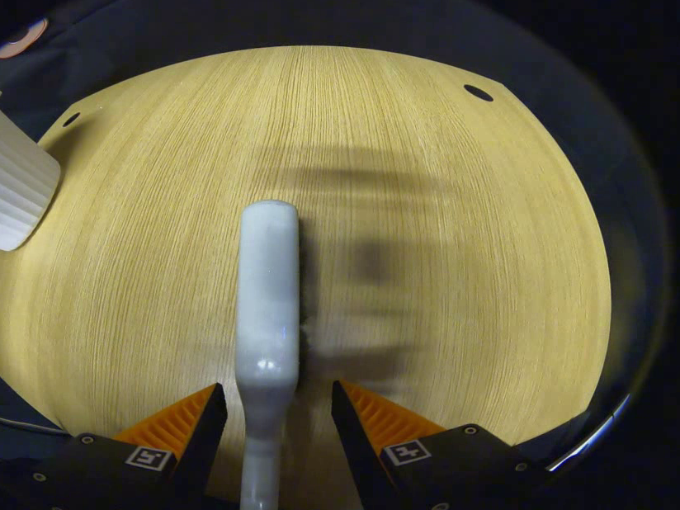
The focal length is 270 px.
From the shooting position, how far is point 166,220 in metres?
0.182

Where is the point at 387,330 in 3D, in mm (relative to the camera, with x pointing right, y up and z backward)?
(33, -55, -167)

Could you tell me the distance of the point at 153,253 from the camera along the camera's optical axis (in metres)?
0.170

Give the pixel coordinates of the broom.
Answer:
(267, 299)

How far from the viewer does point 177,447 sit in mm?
59

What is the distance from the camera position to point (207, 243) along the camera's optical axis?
0.178 metres

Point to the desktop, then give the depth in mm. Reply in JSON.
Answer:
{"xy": [135, 283], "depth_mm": 159}

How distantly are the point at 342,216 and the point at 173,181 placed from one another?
15.7 centimetres

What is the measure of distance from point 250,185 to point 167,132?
15.5cm

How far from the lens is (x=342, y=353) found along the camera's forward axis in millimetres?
158

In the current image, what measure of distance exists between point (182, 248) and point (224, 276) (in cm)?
4.5

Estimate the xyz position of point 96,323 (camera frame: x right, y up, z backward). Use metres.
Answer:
(-0.193, -0.063, -0.140)

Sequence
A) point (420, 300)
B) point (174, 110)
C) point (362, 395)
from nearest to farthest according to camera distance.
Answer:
point (362, 395)
point (420, 300)
point (174, 110)

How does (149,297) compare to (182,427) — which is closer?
(182,427)

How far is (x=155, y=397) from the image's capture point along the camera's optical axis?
0.128 m

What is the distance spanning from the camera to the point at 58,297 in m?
0.140

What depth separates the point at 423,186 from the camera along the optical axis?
0.217 m

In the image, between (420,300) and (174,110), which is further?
(174,110)

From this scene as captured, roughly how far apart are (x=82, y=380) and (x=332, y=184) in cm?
29.1
